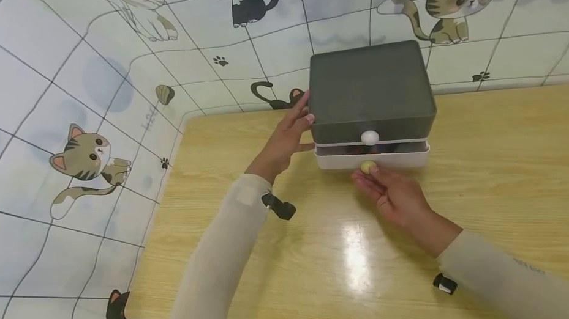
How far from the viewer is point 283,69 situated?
66.5cm

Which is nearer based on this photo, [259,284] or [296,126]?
[296,126]

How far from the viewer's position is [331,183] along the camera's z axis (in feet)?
2.171

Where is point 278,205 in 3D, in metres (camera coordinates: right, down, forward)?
(-0.010, 0.085, 0.488)

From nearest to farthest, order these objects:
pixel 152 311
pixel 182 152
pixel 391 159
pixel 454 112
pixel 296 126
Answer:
pixel 296 126 < pixel 391 159 < pixel 152 311 < pixel 454 112 < pixel 182 152

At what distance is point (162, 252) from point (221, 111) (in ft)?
1.469

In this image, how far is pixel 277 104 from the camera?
2.660ft

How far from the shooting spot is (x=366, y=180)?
55.0 centimetres

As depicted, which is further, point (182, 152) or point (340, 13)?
point (182, 152)

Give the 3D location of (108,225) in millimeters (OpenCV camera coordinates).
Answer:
(-359, 150, 577)

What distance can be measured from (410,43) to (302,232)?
45.5 cm

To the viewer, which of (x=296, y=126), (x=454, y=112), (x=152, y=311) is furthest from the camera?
(x=454, y=112)

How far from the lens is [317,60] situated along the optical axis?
582mm

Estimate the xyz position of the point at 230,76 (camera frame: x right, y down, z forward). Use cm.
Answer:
(-13.0, -22.4, 68.8)

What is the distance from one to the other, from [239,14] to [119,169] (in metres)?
0.427

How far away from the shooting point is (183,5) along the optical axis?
50.9cm

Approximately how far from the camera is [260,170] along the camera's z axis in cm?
49.1

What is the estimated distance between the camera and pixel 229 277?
402mm

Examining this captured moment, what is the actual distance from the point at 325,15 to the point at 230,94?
13.09 inches

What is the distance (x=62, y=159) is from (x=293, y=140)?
1.314ft

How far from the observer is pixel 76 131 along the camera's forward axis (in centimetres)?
49.9

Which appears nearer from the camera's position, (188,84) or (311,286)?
(311,286)

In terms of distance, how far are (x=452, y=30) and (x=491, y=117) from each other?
0.234 metres
